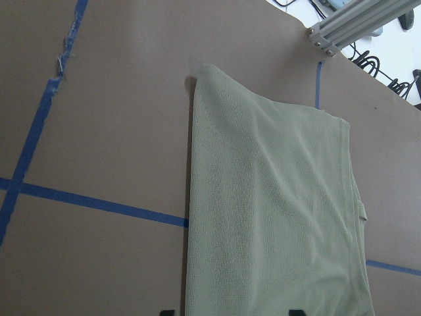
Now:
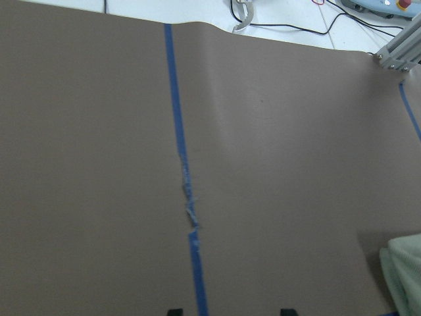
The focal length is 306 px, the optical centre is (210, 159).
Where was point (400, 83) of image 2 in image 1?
[320, 62]
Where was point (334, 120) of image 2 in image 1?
[245, 59]
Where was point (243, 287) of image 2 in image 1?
[86, 146]
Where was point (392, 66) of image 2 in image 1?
[318, 43]
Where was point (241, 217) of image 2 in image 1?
[113, 91]
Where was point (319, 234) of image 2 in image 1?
[184, 139]
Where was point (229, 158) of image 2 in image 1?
[125, 38]
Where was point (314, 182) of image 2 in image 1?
[201, 97]
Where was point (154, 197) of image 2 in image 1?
[28, 32]
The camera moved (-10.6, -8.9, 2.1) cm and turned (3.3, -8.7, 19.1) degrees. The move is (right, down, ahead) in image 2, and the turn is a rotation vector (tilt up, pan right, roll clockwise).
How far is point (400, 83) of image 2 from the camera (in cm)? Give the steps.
Same point in image 1: (320, 62)
Lens distortion: small
With the camera's turn undone = (320, 62) rotated by (-3.3, 8.7, -19.1) degrees = (334, 36)
Shift in x = 334 - 400 = -66 px
Pixels from centre = 334 - 210 = 124 px
Depth = (focal length × move right - pixels from centre × move ahead) / shift = (306 × (-10.6) - 124 × 2.1) / (-66) = (-3243.6 - 260.4) / (-66) = -3504 / (-66) = 53.1 cm
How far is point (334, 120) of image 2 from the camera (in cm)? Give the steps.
Same point in image 1: (245, 59)
Lens distortion: small
With the camera's turn undone = (245, 59) rotated by (-3.3, 8.7, -19.1) degrees = (259, 62)
Shift in x = 259 - 334 = -75 px
Pixels from centre = 259 - 210 = 49 px
Depth = (focal length × move right - pixels from centre × move ahead) / shift = (306 × (-10.6) - 49 × 2.1) / (-75) = (-3243.6 - 102.9) / (-75) = -3346.5 / (-75) = 44.6 cm
